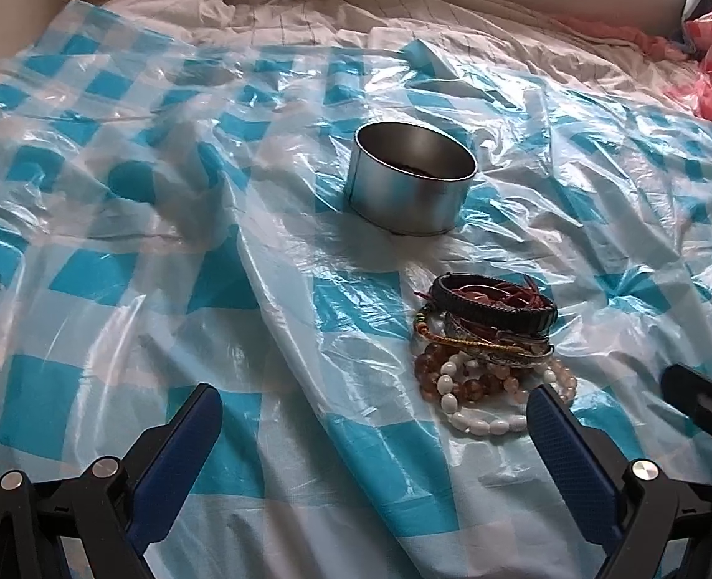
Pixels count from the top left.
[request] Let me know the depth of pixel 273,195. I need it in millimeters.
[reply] 291 mm
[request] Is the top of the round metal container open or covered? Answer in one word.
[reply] Open
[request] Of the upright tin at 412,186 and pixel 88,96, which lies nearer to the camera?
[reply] the upright tin at 412,186
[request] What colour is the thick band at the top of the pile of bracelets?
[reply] The thick band on top of the pile is black.
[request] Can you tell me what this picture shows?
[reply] A round metal tin and a stack of assorted bracelets sit on a crinkled blue and white checked plastic sheet, with dark gripper fingers in the foreground.
